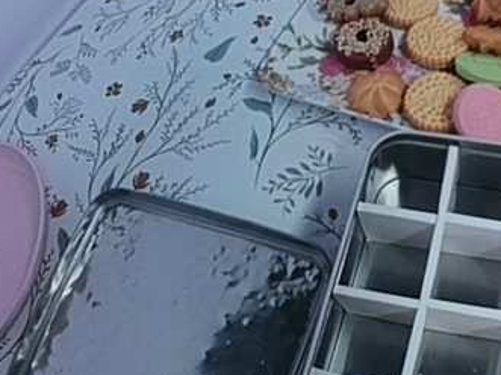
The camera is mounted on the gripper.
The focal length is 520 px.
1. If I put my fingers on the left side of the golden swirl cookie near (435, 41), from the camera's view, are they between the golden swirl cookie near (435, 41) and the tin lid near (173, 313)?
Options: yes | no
yes
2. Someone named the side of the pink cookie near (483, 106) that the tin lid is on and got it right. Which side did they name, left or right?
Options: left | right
left
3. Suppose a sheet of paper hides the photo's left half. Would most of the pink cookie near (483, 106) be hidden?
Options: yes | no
no
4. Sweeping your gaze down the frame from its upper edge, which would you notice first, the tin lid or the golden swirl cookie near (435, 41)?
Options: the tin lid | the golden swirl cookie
the golden swirl cookie
